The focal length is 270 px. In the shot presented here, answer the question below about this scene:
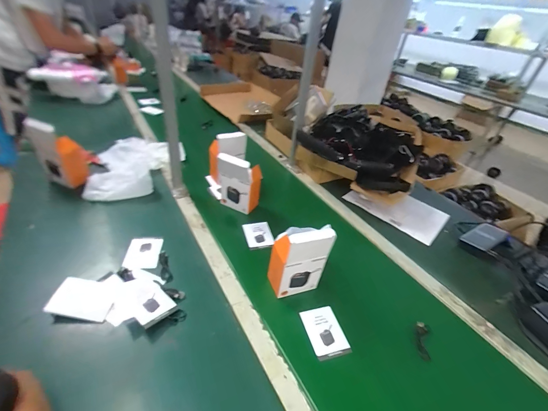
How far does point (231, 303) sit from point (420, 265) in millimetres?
513

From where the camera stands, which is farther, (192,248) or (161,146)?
(161,146)

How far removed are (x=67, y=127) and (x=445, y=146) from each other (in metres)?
2.466

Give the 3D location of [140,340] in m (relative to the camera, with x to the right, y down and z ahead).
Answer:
(-0.233, 0.235, 0.468)

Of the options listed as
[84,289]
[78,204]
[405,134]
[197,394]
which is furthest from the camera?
[405,134]

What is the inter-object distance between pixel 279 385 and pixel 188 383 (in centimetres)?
14.8

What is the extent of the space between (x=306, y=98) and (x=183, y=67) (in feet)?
5.265

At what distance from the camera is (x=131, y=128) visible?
135.2 cm

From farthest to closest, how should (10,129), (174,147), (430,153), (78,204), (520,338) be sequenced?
(430,153) > (10,129) > (174,147) > (78,204) > (520,338)

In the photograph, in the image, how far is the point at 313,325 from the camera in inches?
21.47

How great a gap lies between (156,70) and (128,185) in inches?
60.27

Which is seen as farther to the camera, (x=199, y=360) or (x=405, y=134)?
(x=405, y=134)

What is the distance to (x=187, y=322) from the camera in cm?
51.1

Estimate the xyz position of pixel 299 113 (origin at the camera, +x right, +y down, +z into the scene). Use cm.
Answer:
(9.4, -33.7, 99.0)

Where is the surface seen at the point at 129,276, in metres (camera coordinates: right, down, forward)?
(-0.301, 0.149, 0.562)

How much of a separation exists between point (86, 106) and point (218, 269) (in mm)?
1151

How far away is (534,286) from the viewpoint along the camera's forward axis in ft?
2.098

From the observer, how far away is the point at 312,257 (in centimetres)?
53.6

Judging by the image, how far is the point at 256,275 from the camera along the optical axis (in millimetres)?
781

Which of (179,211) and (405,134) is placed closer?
(179,211)

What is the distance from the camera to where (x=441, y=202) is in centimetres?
95.1

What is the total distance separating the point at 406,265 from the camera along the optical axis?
2.322ft

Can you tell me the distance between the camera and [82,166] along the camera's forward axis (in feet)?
2.624
